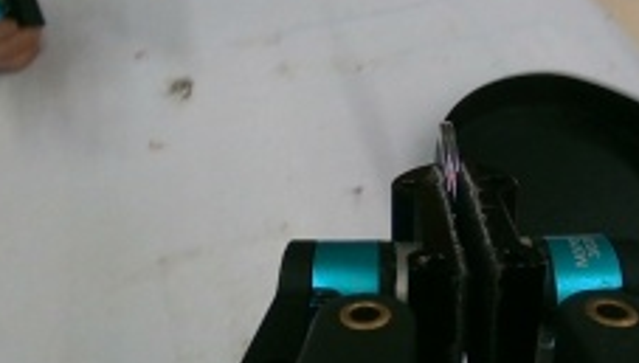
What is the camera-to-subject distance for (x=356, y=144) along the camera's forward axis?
0.396 m

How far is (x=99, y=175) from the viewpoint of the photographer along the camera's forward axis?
39.4cm

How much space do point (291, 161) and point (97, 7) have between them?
0.781 ft

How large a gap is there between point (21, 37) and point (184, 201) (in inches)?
7.20

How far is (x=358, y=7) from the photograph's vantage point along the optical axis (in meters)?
0.495

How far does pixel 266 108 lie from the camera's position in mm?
423

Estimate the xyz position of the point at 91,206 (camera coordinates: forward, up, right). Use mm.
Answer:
(378, -15, -134)

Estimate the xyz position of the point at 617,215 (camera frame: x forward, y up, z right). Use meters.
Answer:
(0.345, -0.020, 0.177)

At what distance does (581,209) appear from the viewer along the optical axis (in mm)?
350

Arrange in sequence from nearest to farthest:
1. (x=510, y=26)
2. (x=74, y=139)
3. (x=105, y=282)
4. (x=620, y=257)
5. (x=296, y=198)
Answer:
(x=620, y=257) < (x=105, y=282) < (x=296, y=198) < (x=74, y=139) < (x=510, y=26)

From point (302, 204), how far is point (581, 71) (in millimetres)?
226

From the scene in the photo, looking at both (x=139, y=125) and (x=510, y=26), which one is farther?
(x=510, y=26)

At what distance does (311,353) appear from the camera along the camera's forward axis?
0.064 metres

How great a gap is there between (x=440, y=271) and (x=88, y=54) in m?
0.447

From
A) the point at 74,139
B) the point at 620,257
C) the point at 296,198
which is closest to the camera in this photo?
the point at 620,257

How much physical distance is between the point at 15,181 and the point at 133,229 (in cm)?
8.9

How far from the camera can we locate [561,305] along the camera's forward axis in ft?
0.224

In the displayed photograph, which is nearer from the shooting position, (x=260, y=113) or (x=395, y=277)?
(x=395, y=277)

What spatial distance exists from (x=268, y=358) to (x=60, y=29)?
0.483 meters

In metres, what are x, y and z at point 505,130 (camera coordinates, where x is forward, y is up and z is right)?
(0.392, 0.033, 0.122)

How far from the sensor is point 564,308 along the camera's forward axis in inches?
2.67

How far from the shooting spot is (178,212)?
37.1cm

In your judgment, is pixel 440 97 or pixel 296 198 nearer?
pixel 296 198
